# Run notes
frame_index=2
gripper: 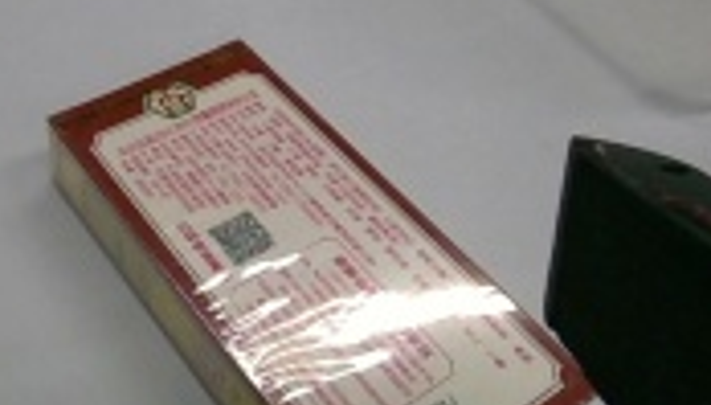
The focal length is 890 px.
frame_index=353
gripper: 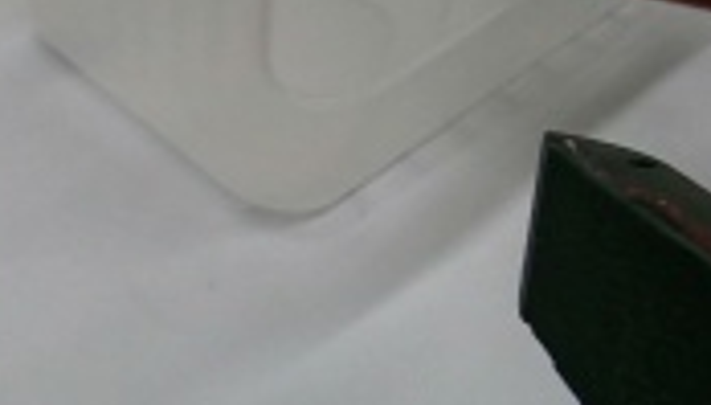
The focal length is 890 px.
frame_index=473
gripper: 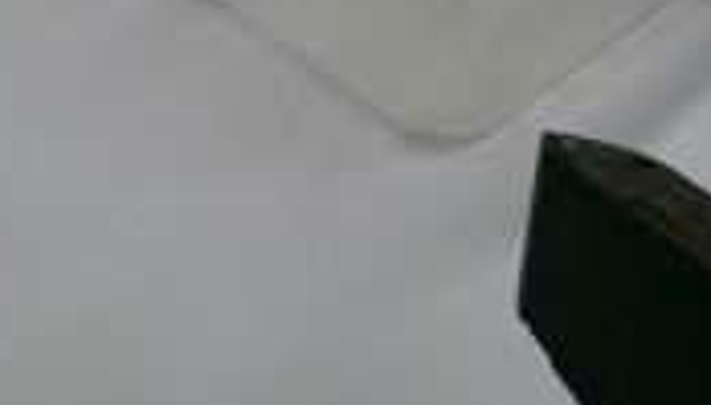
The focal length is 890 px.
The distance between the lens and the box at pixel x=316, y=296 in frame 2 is 18.8 centimeters.
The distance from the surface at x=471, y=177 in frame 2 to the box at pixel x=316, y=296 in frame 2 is 7.9 centimeters.
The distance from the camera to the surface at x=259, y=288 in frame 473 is 22.0 centimeters.
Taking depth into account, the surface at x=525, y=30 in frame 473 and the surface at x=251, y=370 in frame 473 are 10.5 centimeters apart.
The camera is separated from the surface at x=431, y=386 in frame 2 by 18.1 centimeters.
